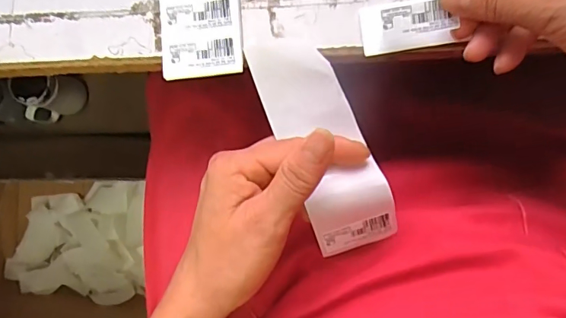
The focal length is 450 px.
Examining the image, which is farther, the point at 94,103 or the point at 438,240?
the point at 94,103

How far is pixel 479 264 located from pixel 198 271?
0.154m

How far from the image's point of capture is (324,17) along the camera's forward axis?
0.981 feet

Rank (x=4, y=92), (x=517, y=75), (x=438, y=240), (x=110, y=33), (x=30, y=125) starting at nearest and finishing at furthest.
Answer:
1. (x=438, y=240)
2. (x=110, y=33)
3. (x=517, y=75)
4. (x=4, y=92)
5. (x=30, y=125)

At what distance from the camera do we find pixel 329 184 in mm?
268

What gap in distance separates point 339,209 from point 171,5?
17.3cm

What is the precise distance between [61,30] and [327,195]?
0.720ft

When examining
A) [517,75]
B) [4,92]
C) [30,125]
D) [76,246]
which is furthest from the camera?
[76,246]

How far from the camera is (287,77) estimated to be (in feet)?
0.919

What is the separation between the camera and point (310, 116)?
11.13 inches

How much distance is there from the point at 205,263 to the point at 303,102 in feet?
0.372

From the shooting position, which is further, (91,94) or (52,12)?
(91,94)

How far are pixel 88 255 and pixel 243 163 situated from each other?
36.64 inches

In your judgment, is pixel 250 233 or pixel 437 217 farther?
pixel 437 217

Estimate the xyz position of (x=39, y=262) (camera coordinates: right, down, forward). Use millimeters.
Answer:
(-564, 241, 1046)

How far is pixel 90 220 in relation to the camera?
1.051 m

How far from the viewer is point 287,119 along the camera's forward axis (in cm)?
28.0

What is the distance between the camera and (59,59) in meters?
0.317

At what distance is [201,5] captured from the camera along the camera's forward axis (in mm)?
298

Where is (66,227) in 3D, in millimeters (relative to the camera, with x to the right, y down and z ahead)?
(-507, 161, 1056)

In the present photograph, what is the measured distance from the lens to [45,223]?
1059mm

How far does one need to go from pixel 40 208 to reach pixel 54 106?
1.102ft

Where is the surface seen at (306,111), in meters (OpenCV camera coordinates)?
(0.014, -0.030, 0.282)
